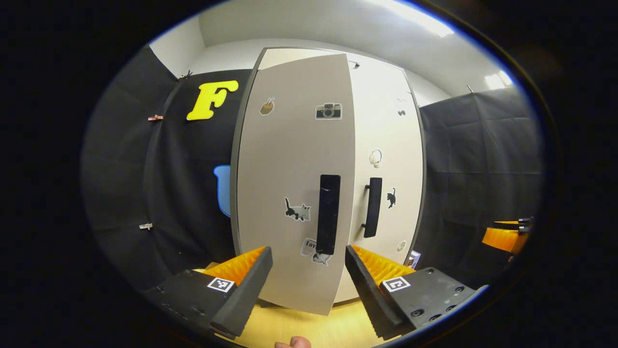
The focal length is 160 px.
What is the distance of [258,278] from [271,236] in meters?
0.22

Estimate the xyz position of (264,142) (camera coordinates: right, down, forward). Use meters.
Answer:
(-0.094, -0.078, 0.316)

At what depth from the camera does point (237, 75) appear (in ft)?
2.42

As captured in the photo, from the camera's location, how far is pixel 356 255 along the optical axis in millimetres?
120

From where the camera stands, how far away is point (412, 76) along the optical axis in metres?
0.92

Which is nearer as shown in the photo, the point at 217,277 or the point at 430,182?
the point at 217,277

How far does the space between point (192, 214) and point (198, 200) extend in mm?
115

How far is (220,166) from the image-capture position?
2.390 ft

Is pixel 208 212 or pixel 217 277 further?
pixel 208 212

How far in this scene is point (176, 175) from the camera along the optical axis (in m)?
0.65

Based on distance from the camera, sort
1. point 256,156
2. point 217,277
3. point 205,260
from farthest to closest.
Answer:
point 205,260
point 256,156
point 217,277

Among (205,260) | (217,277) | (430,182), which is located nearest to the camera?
(217,277)

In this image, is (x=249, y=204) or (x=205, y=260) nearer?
(x=249, y=204)

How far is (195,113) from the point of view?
673 millimetres

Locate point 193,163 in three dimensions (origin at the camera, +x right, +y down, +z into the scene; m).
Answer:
(-0.635, -0.072, 0.686)

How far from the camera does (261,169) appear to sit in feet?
1.03

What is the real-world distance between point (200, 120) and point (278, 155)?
76.4cm

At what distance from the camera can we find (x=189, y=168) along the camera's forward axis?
2.226 ft

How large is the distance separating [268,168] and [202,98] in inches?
34.35

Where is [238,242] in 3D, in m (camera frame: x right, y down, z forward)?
(-0.179, 0.198, 0.335)

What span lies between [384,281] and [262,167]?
302 mm

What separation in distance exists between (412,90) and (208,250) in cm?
132.1

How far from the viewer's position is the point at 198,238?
2.226ft
